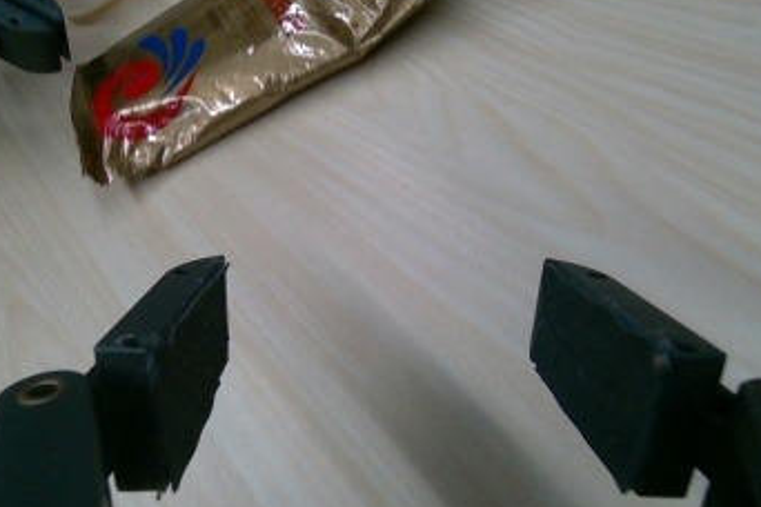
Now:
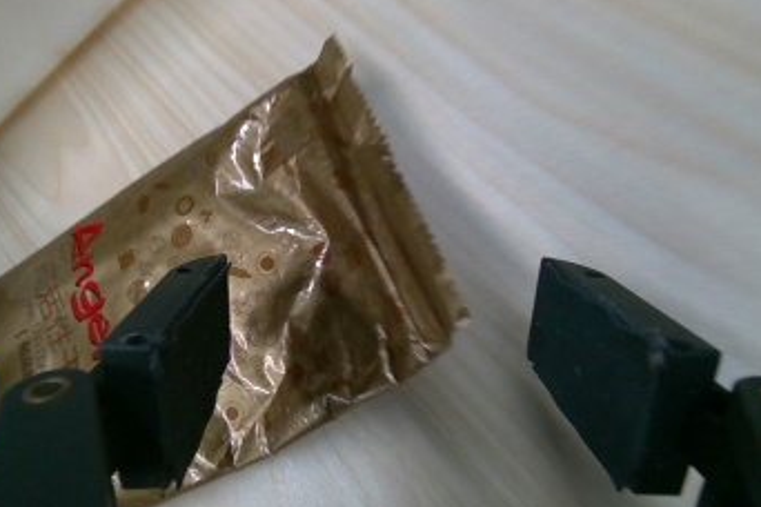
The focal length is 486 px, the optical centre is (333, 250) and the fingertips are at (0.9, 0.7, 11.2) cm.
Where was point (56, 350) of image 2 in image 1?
[236, 9]
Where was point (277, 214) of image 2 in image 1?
out of view
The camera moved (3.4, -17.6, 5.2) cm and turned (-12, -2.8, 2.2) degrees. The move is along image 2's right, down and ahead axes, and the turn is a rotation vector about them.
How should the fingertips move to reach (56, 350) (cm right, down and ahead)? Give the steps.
In image 1: (236, 9)
Lens distortion: small
Corrected for the turn = (236, 9) rotated by (12, 2.8, -2.2) degrees = (236, -127)
Parallax in y = -127 - 350 = -477 px
Pixels from centre = -127 - 250 = -377 px
Depth = (focal length * move down - pixels from centre * move ahead) / parallax = (486 * (-17.6) - (-377) * 5.2) / (-477) = (-8553.6 - (-1960.4)) / (-477) = -6593.2 / (-477) = 13.8 cm
Right of the camera = (x - centre x) * depth / focal length = (56 - 333) * 13.8 / 486 = -7.9 cm
Down from the camera = (y - centre y) * depth / focal length = (350 - 250) * 13.8 / 486 = 2.8 cm
Offset = (right, down, depth) - fingertips = (-7.9, 2.8, 13.8) - (0.9, 0.7, 11.2) = (-8.8, 2.1, 2.6) cm
Between the fingers? no
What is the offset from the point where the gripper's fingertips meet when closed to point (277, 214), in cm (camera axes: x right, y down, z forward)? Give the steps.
In image 1: out of view, so can't triangulate
Depth ≈ 11.9 cm
Right of the camera = (x - centre x) * depth / focal length = (277 - 333) * 11.9 / 486 = -1.4 cm
Down from the camera = (y - centre y) * depth / focal length = (214 - 250) * 11.9 / 486 = -0.9 cm
Offset = (right, down, depth) - fingertips = (-1.4, -0.9, 11.9) - (0.9, 0.7, 11.2) = (-2.3, -1.6, 0.7) cm
Between the fingers? maybe
